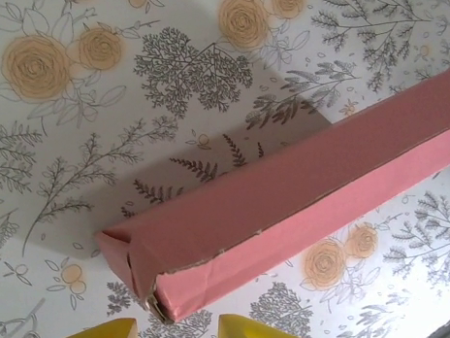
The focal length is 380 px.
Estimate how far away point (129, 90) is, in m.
0.248
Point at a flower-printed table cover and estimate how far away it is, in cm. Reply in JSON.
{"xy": [43, 101], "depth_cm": 23.2}
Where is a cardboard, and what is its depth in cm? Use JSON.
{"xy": [277, 220], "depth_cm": 14.3}
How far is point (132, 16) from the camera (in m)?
0.246
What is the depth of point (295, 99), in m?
0.285
